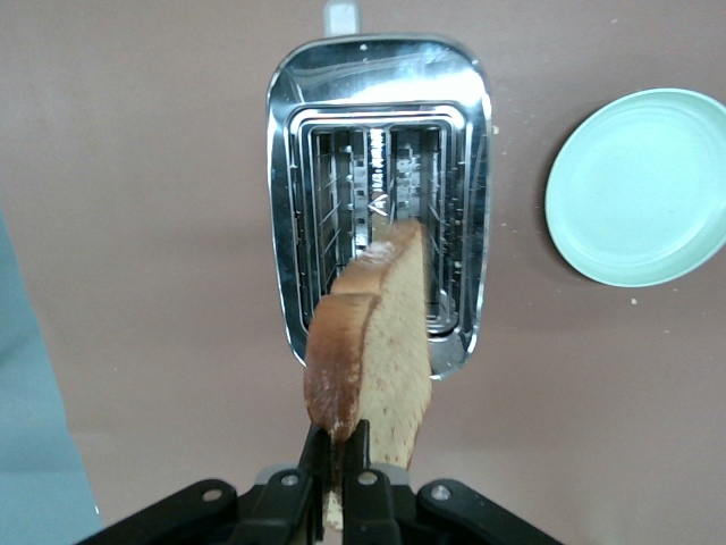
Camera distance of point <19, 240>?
20.4 inches
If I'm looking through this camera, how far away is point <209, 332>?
21.3 inches
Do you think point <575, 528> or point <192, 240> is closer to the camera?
Point <192, 240>
